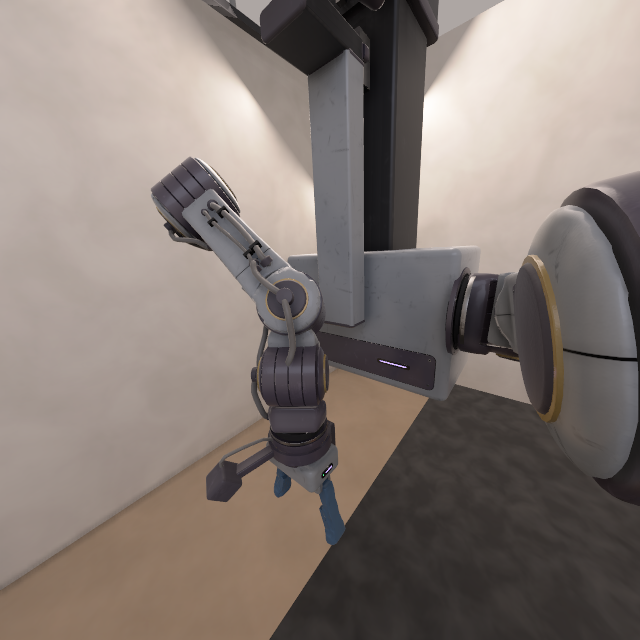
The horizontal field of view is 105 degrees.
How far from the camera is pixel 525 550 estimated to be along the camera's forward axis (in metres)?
0.41

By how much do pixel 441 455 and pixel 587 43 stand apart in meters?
2.14

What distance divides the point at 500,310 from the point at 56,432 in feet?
5.27

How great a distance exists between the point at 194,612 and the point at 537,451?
1.27 meters

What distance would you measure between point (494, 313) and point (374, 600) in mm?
448

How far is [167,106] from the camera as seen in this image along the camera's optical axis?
1.18 metres

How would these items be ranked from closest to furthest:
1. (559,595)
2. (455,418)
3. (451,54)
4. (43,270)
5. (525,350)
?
(525,350) < (559,595) < (455,418) < (43,270) < (451,54)

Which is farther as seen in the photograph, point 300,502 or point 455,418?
point 300,502

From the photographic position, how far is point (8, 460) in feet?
3.12

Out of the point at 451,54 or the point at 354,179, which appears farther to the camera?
the point at 451,54

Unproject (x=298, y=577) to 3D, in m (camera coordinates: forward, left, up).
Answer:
(0.968, 0.085, -1.022)

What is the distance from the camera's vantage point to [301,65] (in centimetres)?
28.1

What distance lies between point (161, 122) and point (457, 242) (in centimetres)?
193.8

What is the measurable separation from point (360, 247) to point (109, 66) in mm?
1498

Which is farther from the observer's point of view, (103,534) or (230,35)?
(230,35)

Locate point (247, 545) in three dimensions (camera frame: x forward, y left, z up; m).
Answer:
(1.084, 0.322, -1.003)

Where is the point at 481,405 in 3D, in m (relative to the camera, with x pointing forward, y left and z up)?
(0.776, -0.514, -0.272)

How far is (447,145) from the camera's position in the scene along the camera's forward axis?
1714 millimetres

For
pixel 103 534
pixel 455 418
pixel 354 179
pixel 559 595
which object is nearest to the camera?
pixel 354 179

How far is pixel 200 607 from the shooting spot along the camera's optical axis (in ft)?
2.95

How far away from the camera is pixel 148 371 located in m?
1.27

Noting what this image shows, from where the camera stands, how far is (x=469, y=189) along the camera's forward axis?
5.563 feet

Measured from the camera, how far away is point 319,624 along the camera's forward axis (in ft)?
1.12
